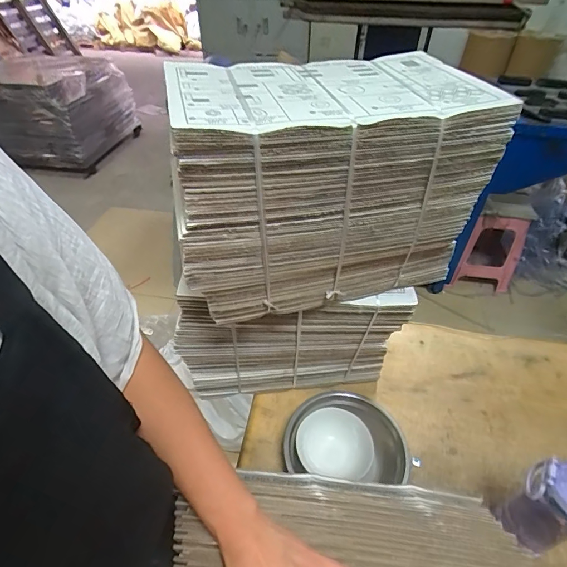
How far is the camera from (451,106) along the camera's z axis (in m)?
0.421

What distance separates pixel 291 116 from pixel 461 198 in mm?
257

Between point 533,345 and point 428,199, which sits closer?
point 428,199

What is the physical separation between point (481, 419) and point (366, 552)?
0.477 m

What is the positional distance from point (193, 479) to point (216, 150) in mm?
328

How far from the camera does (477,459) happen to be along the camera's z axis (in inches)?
27.37

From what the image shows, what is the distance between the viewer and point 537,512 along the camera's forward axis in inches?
22.50

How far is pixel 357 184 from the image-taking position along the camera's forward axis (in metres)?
0.432

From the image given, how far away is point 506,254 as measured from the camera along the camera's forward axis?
205.4 cm

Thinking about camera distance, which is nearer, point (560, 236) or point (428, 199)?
point (428, 199)

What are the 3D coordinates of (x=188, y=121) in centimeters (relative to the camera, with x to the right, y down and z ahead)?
(-9.2, -15.7, 35.8)

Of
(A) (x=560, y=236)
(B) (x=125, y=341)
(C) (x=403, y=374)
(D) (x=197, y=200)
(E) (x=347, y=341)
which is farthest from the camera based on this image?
(A) (x=560, y=236)

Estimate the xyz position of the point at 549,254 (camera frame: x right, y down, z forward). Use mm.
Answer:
(1633, -180, 2274)

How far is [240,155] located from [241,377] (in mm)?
475

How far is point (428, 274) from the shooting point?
0.599 m

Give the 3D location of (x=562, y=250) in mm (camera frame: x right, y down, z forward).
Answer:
(1716, -201, 2279)

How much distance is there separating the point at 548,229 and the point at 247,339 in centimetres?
242.8

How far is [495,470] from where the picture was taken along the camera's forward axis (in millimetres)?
682

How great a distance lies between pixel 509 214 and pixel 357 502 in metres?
1.876

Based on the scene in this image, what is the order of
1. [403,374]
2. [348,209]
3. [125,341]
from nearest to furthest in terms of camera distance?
[125,341] < [348,209] < [403,374]

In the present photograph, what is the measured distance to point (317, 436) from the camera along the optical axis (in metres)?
0.716

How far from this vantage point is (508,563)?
0.393 meters

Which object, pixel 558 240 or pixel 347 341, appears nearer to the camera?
pixel 347 341
